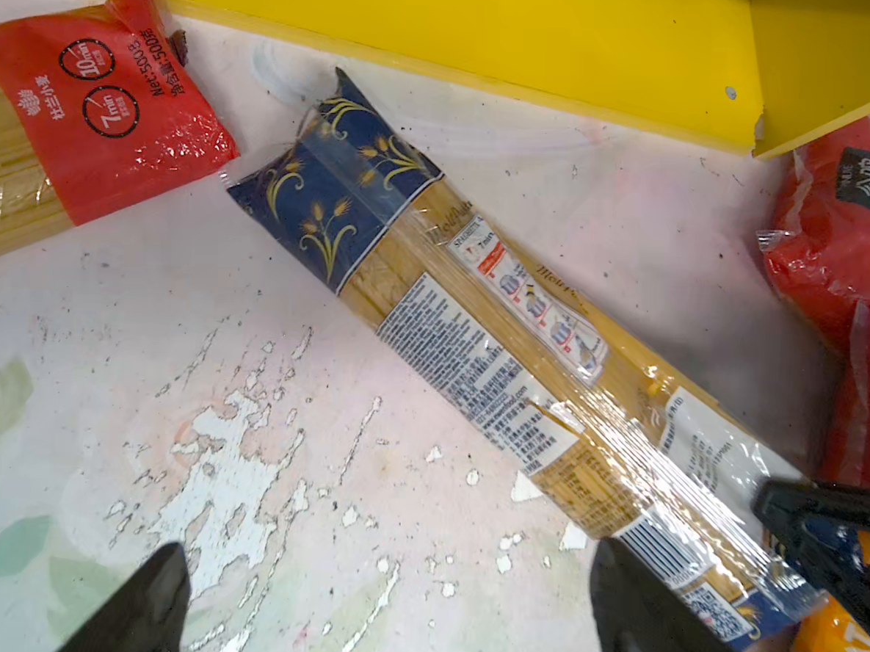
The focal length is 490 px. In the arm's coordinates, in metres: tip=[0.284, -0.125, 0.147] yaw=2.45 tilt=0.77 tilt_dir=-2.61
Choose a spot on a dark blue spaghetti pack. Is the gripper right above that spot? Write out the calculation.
Dark blue spaghetti pack: pixel (470, 319)
Going straight down, the gripper lands at: (286, 474)
Error right in the picture ≈ 0.063 m
Error up in the picture ≈ 0.059 m
Picture right, in the arm's axes = (cos(yaw), sin(yaw)) = (cos(2.45), sin(2.45)) = (-0.770, 0.638)
Picture up, in the arm's axes = (-sin(yaw), cos(yaw)) = (-0.638, -0.770)
Move = error right · picture right + error up · picture up = 0.063 · (-0.770, 0.638) + 0.059 · (-0.638, -0.770) = (-0.086, -0.005) m
New position = tip + move = (0.284, -0.125) + (-0.086, -0.005) = (0.198, -0.130) m
Distance to move = √((-0.086)² + (-0.005)²) = 0.086 m
Lined up (within 0.02 m)? 0.086 ≥ 0.02, so no
